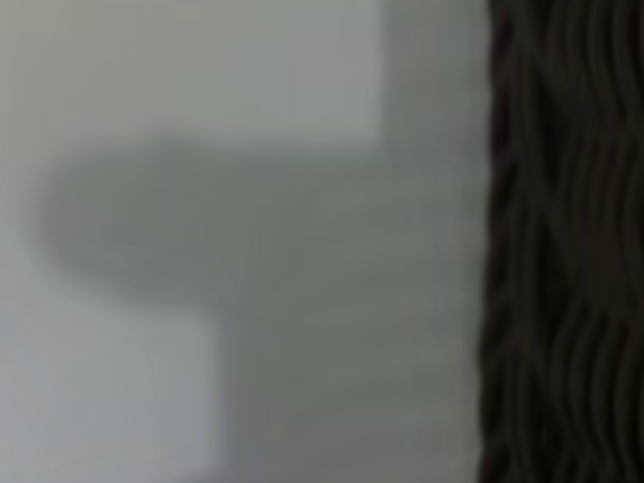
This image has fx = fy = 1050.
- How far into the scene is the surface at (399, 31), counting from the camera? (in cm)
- Approximately 23 cm.
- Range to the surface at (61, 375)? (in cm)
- It's roughly 22 cm from the lens.
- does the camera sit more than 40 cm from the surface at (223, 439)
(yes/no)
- no
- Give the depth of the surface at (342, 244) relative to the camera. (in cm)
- About 22 cm from the camera.
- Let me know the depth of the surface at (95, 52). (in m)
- Its depth is about 0.22 m.
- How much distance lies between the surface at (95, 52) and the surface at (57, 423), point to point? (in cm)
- About 8 cm apart.
